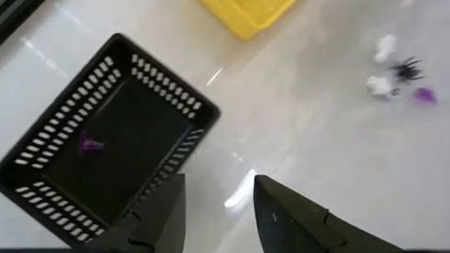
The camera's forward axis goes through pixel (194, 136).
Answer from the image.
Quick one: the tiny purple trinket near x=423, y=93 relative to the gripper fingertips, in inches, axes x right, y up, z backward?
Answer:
(9.6, 2.6, -8.4)
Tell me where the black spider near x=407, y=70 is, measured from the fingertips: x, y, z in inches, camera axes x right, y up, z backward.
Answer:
(8.9, 3.6, -8.5)
